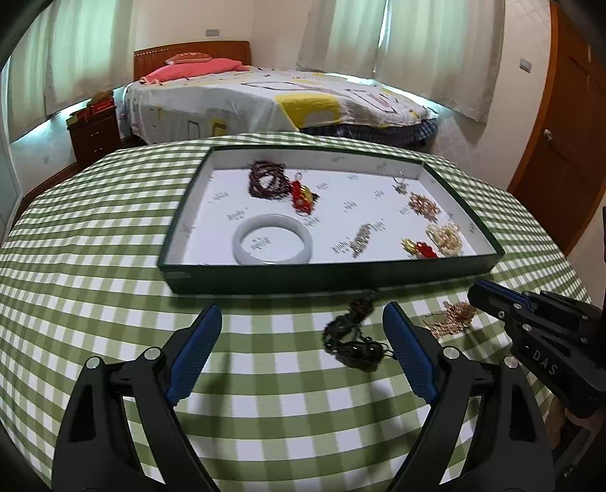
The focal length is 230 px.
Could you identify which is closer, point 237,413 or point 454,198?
point 237,413

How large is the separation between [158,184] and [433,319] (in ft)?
1.164

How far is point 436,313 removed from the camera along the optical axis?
0.563 ft

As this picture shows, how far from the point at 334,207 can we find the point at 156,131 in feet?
3.956

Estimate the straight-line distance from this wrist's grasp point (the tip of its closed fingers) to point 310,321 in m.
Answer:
0.036

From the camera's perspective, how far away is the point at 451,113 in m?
1.217

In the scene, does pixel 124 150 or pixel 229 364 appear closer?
pixel 229 364

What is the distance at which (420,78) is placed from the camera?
115.5cm

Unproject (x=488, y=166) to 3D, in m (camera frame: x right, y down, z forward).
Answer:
(1.338, -0.559, 1.215)

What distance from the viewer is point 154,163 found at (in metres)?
0.310

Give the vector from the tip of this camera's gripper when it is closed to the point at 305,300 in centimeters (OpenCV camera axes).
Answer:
(0.2, 0.8, 4.1)

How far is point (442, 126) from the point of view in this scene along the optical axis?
4.310 ft

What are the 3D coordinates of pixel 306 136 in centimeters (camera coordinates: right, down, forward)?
(0.8, -23.6, 47.4)

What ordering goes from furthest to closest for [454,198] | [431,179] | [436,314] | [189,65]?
[189,65] → [431,179] → [454,198] → [436,314]

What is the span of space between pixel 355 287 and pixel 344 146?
1.267ft

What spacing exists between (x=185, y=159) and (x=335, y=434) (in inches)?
15.56

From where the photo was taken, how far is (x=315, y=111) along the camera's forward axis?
0.522 metres

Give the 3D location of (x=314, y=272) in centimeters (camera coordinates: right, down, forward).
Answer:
(0.8, 1.9, 15.6)

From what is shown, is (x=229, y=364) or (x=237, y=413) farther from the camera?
(x=229, y=364)

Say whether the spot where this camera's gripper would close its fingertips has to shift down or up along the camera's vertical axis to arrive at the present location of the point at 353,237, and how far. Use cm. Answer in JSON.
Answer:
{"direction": "up", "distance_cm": 4.1}

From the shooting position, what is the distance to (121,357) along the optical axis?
113 mm

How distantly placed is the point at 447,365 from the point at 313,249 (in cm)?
15.6

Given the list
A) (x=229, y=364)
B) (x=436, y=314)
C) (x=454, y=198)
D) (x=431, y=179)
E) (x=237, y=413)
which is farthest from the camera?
(x=431, y=179)

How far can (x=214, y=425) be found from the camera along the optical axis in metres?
0.098

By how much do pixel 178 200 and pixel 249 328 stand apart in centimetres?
18.3

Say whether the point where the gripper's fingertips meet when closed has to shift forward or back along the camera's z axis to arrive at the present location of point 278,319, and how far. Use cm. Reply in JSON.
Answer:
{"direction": "forward", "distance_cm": 2.7}

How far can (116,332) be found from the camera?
0.409 ft
